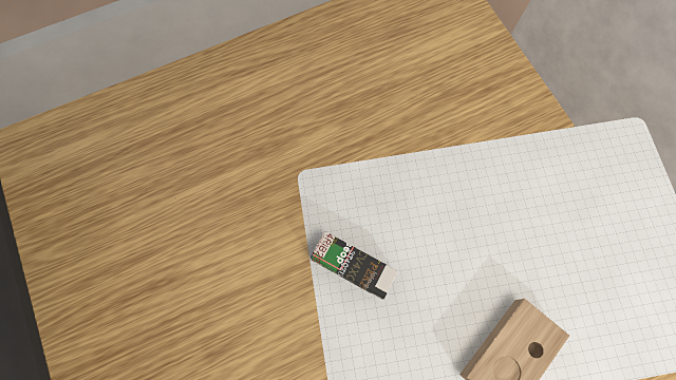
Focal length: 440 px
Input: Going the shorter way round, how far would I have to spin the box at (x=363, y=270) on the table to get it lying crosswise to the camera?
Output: 29°
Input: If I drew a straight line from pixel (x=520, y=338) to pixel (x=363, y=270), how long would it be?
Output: 7.2 in
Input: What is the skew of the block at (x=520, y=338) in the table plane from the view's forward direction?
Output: 42°
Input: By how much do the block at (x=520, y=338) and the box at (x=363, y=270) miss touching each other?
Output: 4.5 in
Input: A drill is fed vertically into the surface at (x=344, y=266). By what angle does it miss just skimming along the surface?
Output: 90°
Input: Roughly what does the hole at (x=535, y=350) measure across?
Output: 0.6 in
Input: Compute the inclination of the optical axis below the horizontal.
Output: 72°
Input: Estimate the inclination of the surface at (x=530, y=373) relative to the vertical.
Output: 90°
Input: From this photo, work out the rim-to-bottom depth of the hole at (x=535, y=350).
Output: 0.7 in
